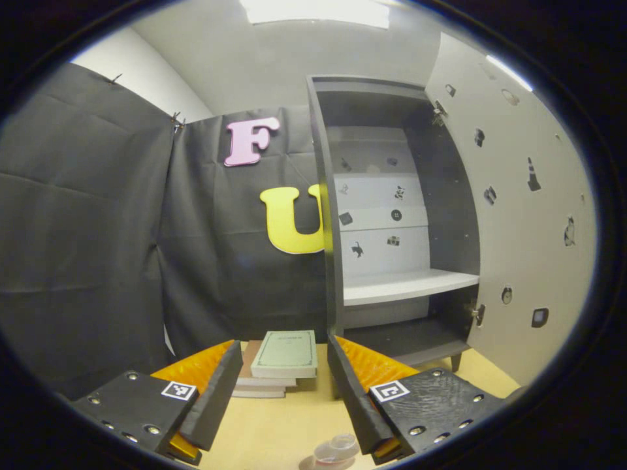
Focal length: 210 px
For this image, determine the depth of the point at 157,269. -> 765 millimeters
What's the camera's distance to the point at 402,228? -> 709 millimeters
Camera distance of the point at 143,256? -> 691 millimeters
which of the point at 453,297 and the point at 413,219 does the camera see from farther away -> the point at 413,219
